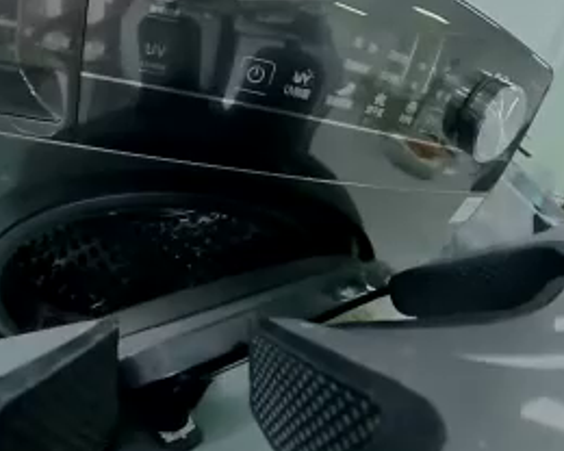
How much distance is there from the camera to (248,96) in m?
0.163

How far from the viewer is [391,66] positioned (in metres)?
0.180

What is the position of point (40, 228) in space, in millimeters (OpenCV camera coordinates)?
(-183, 9, 208)

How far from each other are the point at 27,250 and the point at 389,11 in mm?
320

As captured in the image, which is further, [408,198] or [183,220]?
[408,198]

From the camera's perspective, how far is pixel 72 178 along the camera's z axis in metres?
0.169

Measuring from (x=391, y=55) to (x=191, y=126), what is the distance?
0.121 m

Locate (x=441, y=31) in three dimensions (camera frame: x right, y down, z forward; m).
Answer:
(0.101, -0.109, 0.176)

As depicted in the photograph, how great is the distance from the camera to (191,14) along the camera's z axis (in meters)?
0.124

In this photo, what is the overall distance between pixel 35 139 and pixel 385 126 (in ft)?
0.700

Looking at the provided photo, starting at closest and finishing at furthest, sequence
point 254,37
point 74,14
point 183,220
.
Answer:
point 74,14 < point 254,37 < point 183,220

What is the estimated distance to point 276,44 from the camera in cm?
14.8

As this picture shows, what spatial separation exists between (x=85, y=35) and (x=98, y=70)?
0.018m

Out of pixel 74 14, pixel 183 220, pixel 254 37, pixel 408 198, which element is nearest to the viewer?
pixel 74 14

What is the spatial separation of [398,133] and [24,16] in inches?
9.00

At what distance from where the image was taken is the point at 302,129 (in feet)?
0.622

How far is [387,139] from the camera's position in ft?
0.721

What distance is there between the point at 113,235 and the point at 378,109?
0.703ft

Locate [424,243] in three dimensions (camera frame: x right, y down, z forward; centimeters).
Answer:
(14.7, 2.1, 35.2)

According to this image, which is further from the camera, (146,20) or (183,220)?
(183,220)

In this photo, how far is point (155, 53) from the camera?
131 millimetres

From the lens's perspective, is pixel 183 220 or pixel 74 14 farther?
pixel 183 220

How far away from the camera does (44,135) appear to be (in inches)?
5.54
